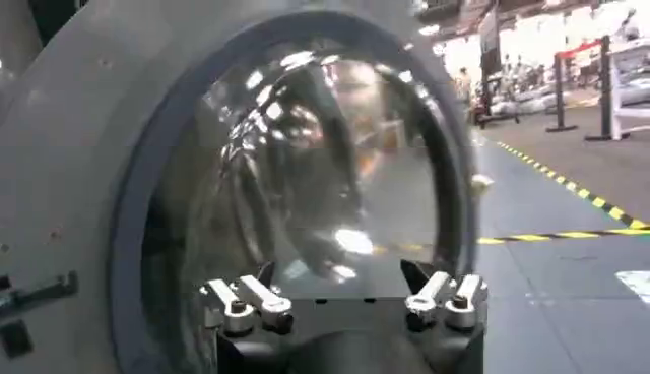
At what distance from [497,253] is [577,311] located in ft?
1.624

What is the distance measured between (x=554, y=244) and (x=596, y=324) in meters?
0.582

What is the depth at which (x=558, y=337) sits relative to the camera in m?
0.898

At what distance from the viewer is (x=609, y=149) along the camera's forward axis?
282.3 cm

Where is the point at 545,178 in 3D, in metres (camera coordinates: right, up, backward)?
(1.626, 0.096, -2.460)

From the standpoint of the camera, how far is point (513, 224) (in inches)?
68.70

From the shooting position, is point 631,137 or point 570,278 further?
point 631,137

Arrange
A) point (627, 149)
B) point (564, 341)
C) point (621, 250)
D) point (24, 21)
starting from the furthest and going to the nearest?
point (627, 149) → point (621, 250) → point (564, 341) → point (24, 21)

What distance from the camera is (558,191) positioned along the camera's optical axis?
208.3cm

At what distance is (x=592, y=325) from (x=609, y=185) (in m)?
1.492

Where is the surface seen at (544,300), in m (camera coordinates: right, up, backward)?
(0.705, -0.351, -1.071)

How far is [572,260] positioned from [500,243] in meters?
0.325

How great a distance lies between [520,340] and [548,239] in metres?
0.751

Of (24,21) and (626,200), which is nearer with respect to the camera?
(24,21)

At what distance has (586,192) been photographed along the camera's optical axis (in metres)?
1.942

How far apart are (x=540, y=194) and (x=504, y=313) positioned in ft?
4.537

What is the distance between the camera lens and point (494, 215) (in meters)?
1.930

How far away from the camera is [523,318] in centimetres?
100.9

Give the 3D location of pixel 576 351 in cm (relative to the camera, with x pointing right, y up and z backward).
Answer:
(63.3, -40.3, -84.0)

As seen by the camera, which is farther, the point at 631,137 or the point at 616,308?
the point at 631,137

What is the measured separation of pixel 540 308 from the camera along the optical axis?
3.403ft

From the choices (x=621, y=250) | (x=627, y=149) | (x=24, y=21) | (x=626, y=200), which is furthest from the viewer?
(x=627, y=149)

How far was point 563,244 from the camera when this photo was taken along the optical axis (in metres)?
1.408
